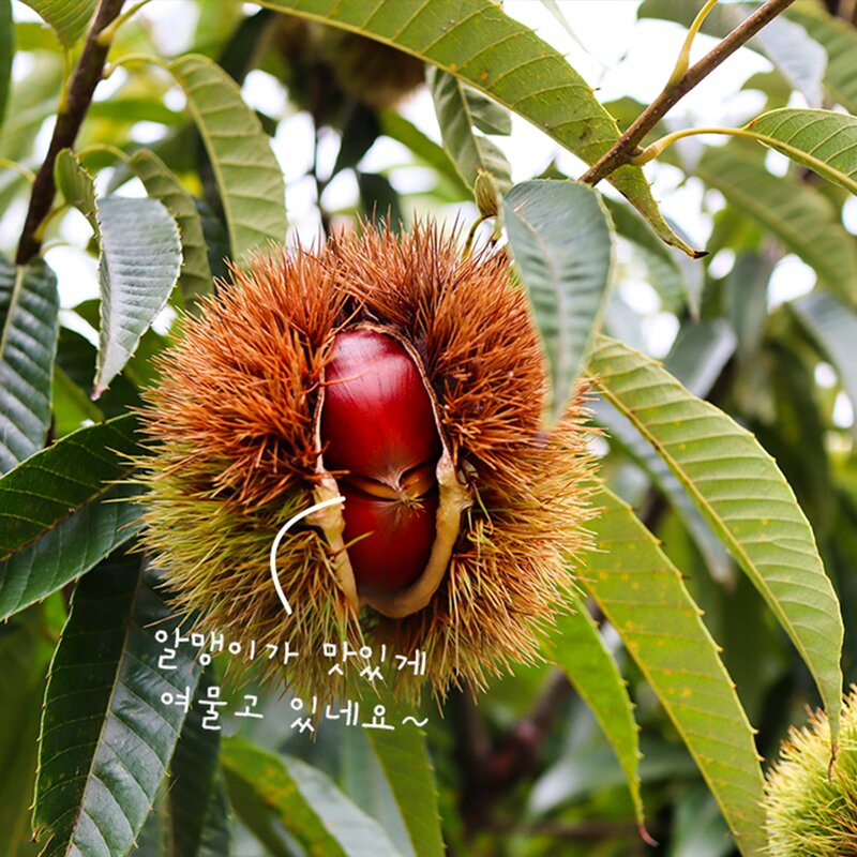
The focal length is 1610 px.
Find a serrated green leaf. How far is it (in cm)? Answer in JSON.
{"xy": [734, 501], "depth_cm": 32.5}
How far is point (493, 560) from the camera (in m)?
0.276
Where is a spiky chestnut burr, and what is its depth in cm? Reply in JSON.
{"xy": [376, 438], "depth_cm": 27.3}
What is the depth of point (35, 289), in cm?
34.9
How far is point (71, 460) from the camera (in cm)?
30.2
